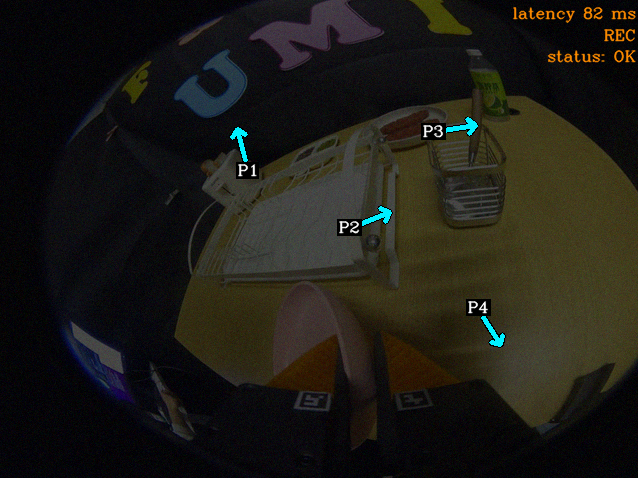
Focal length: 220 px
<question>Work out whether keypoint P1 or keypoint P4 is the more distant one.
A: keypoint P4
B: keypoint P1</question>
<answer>B</answer>
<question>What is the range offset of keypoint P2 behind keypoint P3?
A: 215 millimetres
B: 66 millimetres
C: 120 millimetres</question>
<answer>C</answer>
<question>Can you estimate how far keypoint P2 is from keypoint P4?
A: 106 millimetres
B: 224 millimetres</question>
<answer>B</answer>
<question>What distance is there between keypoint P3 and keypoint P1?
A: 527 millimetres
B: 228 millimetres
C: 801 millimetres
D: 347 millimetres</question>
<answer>C</answer>
